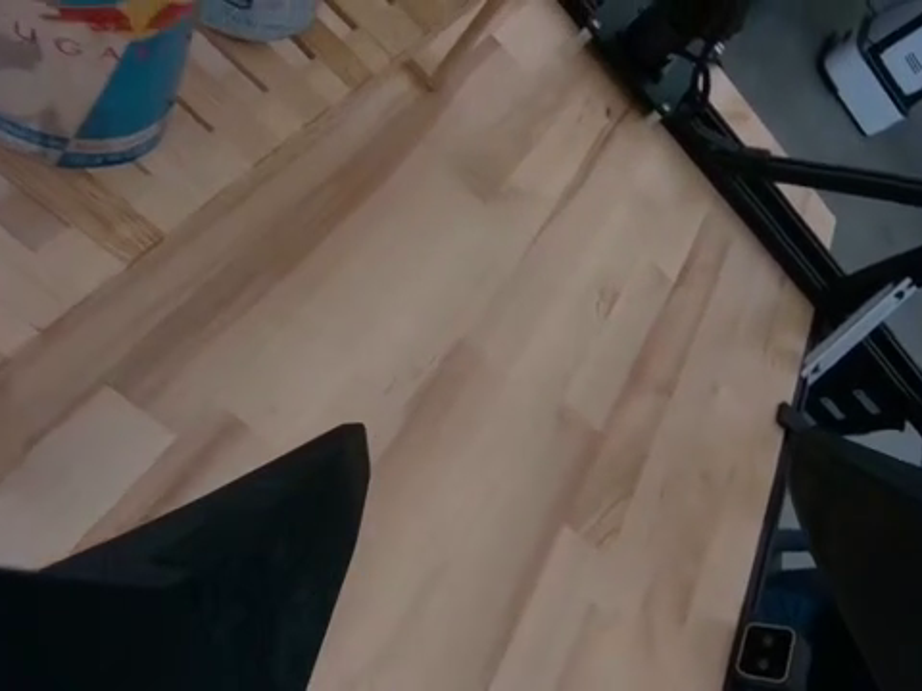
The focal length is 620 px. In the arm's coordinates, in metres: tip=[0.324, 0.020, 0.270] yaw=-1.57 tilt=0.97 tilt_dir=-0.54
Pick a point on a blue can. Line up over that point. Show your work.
Blue can: pixel (58, 70)
Where the gripper would land: (230, 578)
Offset right in the image: about -0.099 m
Offset up in the image: about 0.085 m
Image right, in the arm's axes = (cos(yaw), sin(yaw)) = (cos(-1.57), sin(-1.57)) = (0.001, -1.000)
Image up, in the arm's axes = (-sin(yaw), cos(yaw)) = (1.000, 0.001)
Move = offset right * image right + offset up * image up = -0.099 * (0.001, -1.000) + 0.085 * (1.000, 0.001) = (0.085, 0.099) m
New position = tip + move = (0.324, 0.020) + (0.085, 0.099) = (0.409, 0.119) m
Length of the move = sqrt(0.085^2 + 0.099^2) = 0.130 m
Lined up before the move (within 0.02 m)? 0.130 >= 0.02, so no
